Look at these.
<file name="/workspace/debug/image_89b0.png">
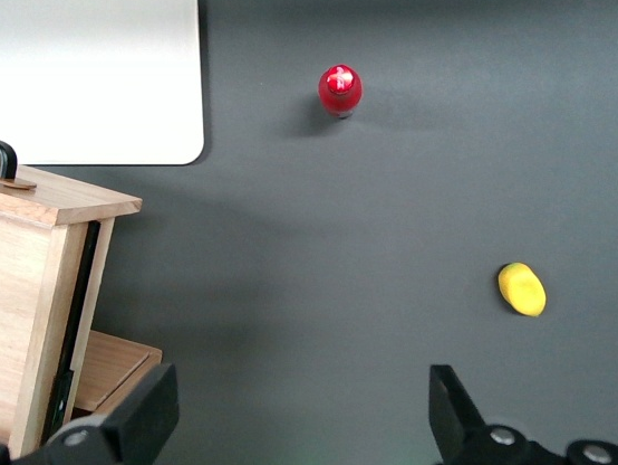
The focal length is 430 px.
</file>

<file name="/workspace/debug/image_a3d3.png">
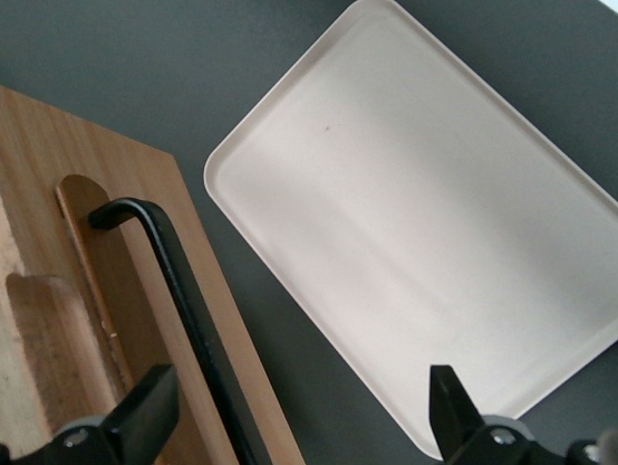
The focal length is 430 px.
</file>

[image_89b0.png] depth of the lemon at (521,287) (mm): 604
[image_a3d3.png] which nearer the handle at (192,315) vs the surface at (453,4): handle at (192,315)
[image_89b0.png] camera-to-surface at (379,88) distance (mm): 604
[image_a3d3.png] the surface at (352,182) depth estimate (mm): 423
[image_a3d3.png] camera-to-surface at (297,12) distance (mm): 448
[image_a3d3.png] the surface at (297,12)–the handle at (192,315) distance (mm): 388
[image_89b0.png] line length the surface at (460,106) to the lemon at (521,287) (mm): 274
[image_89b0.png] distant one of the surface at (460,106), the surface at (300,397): surface at (300,397)
